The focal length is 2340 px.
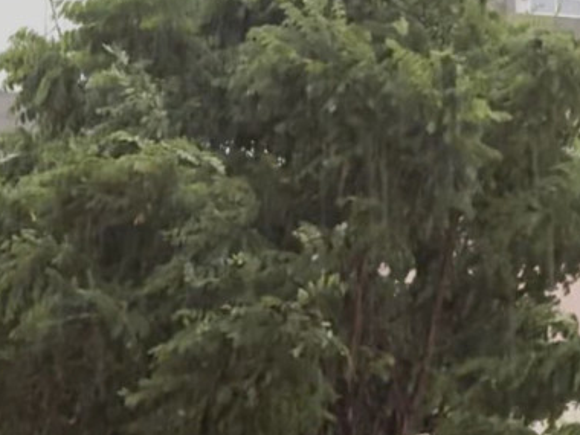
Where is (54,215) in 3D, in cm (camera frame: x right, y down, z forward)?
(-130, -1, 1291)

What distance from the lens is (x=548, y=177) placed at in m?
14.2

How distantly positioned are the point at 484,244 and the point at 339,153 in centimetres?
125

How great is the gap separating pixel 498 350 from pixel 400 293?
73cm

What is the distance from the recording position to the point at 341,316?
14.0 metres

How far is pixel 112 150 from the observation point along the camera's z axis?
1315 centimetres

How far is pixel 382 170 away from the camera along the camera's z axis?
1351cm

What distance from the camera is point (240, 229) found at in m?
13.0

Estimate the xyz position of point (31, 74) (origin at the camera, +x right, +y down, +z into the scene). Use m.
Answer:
(-1.57, -0.87, 14.21)

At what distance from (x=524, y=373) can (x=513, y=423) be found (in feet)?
1.07

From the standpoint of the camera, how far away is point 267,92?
13558 millimetres

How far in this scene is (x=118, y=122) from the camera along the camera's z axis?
43.9 ft

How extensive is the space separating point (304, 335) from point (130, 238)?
1.30 metres

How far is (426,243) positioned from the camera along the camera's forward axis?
14.4m

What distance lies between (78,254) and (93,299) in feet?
1.27

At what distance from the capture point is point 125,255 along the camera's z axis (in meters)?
13.2

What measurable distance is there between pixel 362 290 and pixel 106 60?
207cm

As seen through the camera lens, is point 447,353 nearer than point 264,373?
No

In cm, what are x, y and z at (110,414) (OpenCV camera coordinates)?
(-103, 113, 1336)
